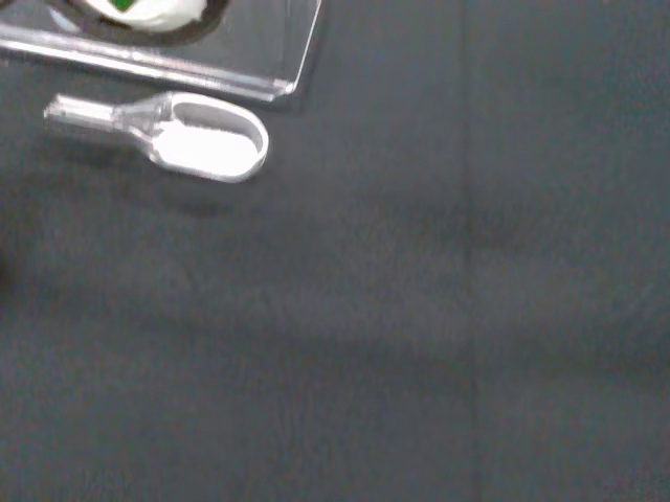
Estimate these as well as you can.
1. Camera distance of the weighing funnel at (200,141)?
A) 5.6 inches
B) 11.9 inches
B)
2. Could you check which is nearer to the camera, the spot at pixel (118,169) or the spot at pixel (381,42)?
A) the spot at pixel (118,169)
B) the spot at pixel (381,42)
A)
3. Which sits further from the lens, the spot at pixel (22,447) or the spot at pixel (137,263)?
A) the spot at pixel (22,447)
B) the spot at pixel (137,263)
B)
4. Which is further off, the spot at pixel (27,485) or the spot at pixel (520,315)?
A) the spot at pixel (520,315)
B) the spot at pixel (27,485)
A)
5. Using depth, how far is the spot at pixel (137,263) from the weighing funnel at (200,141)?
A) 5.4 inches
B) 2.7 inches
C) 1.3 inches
B)
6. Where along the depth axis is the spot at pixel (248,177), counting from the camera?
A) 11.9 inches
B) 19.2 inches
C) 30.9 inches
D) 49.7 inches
A)
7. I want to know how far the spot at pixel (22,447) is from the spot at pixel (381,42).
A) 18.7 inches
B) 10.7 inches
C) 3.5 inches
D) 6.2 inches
B)
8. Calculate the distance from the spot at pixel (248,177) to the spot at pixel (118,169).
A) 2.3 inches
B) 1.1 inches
A)
